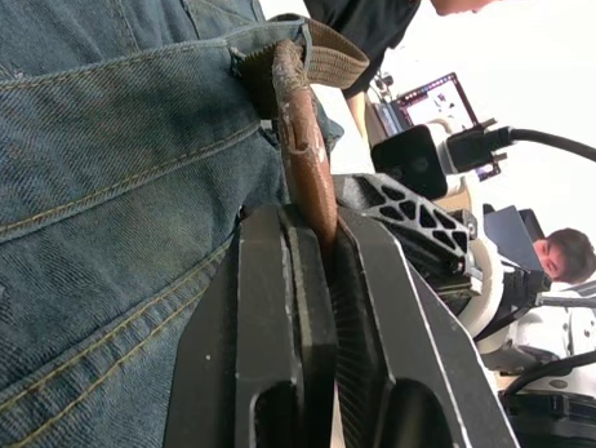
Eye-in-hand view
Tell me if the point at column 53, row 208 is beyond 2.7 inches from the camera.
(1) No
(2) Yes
2
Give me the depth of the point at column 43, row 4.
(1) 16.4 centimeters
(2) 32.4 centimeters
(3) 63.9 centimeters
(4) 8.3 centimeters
1
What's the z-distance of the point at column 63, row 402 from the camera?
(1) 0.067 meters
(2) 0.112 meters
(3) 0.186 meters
2
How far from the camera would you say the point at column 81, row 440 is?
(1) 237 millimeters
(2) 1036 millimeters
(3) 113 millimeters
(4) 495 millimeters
3
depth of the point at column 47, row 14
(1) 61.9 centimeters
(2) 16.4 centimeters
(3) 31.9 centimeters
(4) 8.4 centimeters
2
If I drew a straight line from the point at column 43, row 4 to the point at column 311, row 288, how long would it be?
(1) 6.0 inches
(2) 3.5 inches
1
